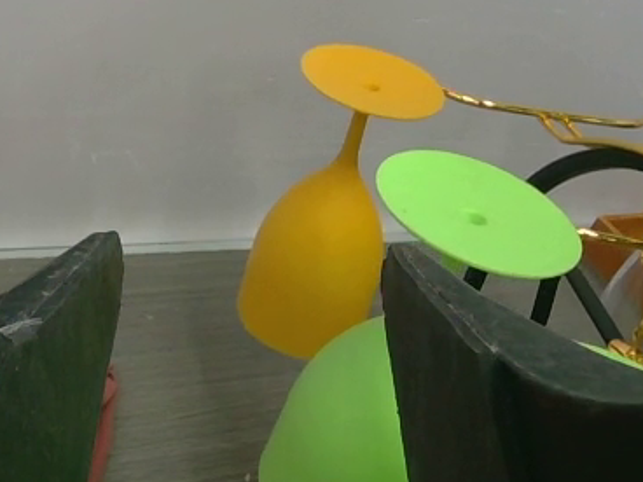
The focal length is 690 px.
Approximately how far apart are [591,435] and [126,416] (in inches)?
17.26

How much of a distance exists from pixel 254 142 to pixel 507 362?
1.648 ft

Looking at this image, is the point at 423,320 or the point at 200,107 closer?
the point at 423,320

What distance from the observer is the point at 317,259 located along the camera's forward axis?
0.361 metres

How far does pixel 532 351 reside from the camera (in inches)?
3.54

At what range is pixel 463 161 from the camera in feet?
0.907

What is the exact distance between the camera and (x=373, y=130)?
60.8 centimetres

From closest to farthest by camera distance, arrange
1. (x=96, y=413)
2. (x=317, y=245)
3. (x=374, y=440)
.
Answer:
(x=96, y=413)
(x=374, y=440)
(x=317, y=245)

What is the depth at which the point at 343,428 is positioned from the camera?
0.900 ft

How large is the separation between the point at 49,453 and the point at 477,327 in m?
0.064

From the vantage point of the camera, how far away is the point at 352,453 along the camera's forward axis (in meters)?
0.271

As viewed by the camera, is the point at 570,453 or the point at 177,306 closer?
the point at 570,453

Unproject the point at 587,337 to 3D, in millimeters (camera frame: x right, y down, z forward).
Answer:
(235, 84, 641)

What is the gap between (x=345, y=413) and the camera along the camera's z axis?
27.5 centimetres

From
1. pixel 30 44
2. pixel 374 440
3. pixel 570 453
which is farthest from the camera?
pixel 30 44

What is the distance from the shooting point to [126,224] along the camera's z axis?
0.583 meters

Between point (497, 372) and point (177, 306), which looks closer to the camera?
point (497, 372)

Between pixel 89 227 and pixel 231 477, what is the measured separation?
246mm

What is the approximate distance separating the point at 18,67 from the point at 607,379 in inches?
18.49

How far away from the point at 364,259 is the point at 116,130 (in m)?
0.253

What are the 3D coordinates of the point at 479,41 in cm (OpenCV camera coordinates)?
(13.3, -17.0, 58.0)

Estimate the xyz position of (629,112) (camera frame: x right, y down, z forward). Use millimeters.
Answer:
(308, -130, 704)

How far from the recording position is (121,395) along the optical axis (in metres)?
0.470
